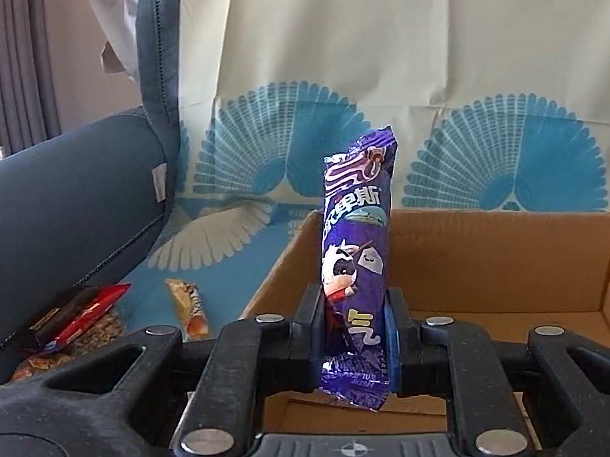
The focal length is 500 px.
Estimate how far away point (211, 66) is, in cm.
67.1
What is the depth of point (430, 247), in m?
0.426
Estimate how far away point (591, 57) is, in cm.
59.3
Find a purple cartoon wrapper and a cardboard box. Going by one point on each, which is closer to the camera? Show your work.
Purple cartoon wrapper: at (355, 247), depth ≈ 13.9 cm
Cardboard box: at (588, 274), depth ≈ 40.7 cm
Comparison: 13.9 < 40.7
Answer: purple cartoon wrapper
